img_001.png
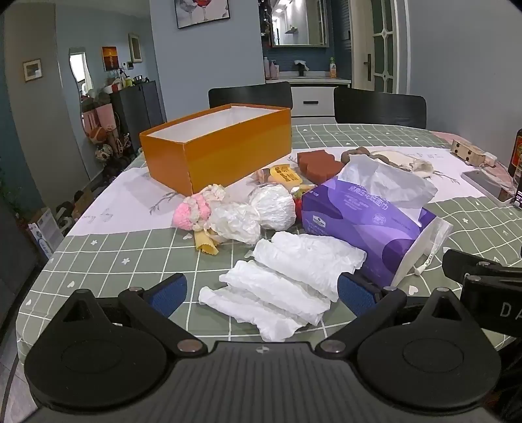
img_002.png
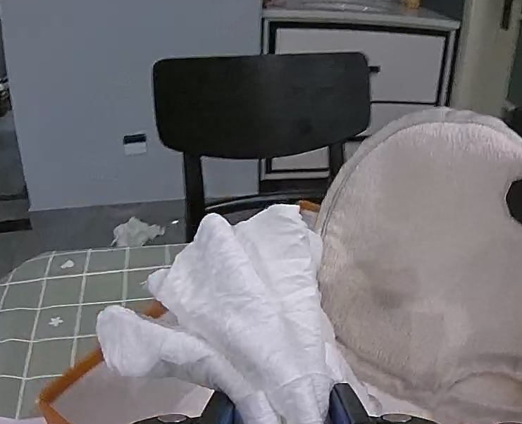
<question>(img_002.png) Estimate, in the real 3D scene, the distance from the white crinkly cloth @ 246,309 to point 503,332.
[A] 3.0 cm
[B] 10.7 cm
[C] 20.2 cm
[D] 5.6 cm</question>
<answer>B</answer>
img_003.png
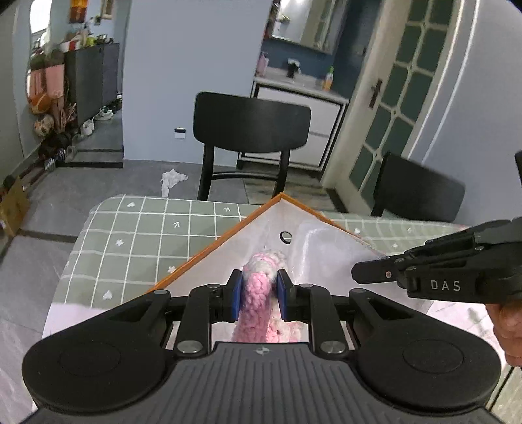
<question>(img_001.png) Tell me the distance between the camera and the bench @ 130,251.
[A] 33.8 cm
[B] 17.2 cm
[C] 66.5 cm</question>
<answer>A</answer>
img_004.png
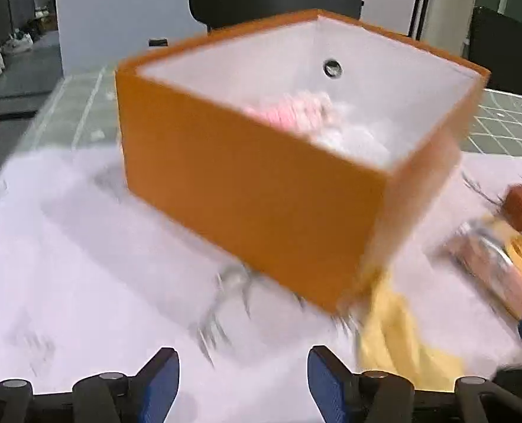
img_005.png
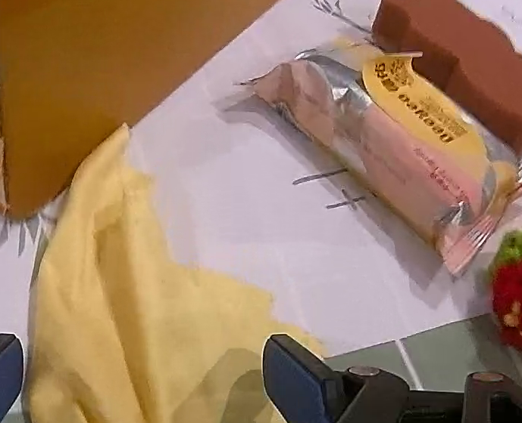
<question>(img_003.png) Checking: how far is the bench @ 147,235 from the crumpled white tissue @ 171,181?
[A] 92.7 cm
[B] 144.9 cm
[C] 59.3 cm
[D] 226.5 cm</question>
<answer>B</answer>
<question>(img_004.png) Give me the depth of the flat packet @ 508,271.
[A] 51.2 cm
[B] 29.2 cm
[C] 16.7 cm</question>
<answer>B</answer>
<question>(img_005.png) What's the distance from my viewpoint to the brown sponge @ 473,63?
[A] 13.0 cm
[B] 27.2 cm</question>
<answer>B</answer>
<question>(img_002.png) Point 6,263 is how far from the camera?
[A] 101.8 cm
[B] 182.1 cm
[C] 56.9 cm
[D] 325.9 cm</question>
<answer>B</answer>
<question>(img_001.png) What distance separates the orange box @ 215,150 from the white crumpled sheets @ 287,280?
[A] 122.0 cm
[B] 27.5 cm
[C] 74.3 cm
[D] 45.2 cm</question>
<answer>B</answer>
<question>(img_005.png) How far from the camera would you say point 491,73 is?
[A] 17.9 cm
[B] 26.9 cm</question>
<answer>B</answer>
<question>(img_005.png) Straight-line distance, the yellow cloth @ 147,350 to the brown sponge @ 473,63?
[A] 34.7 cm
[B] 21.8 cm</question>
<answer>B</answer>
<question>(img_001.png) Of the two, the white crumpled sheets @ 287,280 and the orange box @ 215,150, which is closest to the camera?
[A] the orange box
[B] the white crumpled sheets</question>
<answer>B</answer>
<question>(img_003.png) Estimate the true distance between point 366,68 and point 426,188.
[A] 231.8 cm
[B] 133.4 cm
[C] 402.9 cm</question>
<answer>B</answer>
